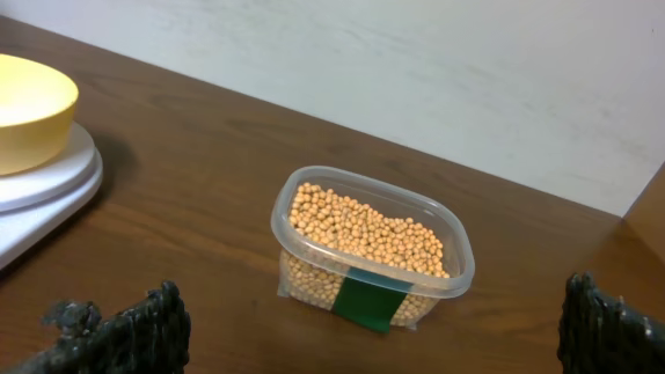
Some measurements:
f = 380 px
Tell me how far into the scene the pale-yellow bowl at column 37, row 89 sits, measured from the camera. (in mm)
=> 297 millimetres.
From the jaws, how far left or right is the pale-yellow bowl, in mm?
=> Left by 264 millimetres.
